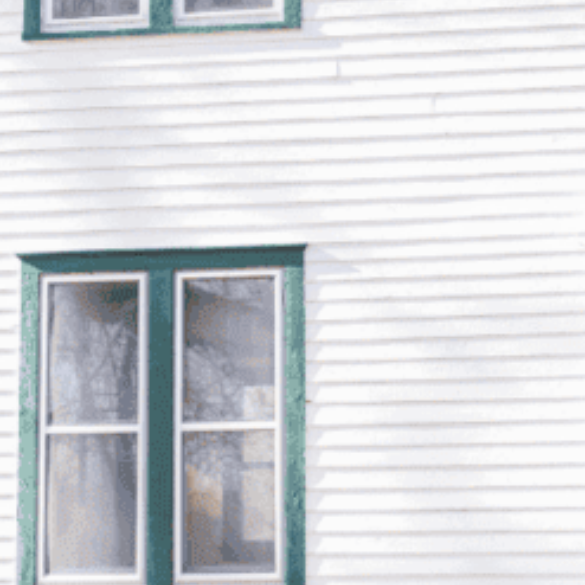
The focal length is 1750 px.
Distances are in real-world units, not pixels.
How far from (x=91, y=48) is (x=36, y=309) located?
1448 millimetres

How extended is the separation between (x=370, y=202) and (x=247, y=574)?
6.64 ft

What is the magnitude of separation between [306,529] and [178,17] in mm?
2821

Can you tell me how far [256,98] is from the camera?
9.36 meters

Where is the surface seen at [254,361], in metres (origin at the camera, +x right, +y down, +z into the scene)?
(-0.20, 0.36, 9.31)

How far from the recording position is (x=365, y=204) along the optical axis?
922 centimetres

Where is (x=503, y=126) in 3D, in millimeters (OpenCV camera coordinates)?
(1105, -868, 9128)

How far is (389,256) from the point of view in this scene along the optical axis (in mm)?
9169

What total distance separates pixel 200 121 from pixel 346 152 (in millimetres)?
820

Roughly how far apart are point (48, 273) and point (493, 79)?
260 cm

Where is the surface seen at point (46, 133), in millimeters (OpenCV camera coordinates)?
(-1339, -864, 9540)

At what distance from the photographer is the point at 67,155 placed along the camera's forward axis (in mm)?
9513

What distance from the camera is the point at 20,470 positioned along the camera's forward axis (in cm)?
934

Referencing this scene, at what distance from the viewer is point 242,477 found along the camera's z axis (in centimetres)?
926

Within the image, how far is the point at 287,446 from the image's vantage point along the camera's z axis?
30.0 ft

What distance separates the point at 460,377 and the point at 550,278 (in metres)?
0.69

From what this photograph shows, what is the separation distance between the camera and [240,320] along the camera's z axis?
936cm

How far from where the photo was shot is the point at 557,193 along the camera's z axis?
9.05m
